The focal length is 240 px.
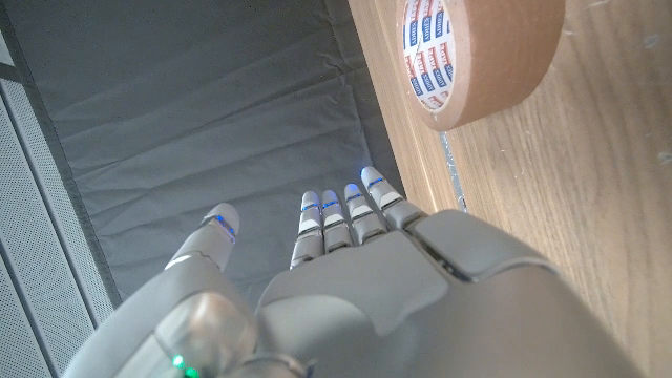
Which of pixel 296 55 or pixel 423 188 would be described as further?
pixel 296 55

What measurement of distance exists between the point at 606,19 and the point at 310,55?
53.6 centimetres

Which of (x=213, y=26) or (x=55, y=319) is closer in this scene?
(x=213, y=26)

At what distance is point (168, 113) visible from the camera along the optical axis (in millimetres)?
593

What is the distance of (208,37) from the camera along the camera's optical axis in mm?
571

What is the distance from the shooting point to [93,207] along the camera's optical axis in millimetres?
623

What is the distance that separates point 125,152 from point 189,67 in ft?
0.865

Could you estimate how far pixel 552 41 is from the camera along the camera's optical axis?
12.5 cm

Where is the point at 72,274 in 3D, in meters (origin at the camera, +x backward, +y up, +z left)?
(-0.677, -0.212, 0.741)

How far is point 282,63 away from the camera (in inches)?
22.17

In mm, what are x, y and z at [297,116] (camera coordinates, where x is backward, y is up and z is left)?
(-571, 175, 81)

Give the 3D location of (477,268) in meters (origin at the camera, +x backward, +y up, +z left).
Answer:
(-0.060, -0.017, -0.038)

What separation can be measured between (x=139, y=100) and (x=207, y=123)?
0.608 feet

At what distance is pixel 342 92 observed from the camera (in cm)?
55.8

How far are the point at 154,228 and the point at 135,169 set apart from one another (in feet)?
0.485

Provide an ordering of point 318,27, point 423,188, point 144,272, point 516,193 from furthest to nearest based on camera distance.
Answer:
point 144,272, point 318,27, point 423,188, point 516,193

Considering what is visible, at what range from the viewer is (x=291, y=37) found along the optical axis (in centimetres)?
55.6

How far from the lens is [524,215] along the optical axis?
0.191 metres

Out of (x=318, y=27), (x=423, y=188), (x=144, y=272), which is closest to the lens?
(x=423, y=188)

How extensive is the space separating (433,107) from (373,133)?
380 millimetres

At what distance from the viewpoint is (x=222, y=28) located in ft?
1.860

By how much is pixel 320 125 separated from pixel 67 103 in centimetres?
66.0

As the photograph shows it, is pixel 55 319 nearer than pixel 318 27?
No
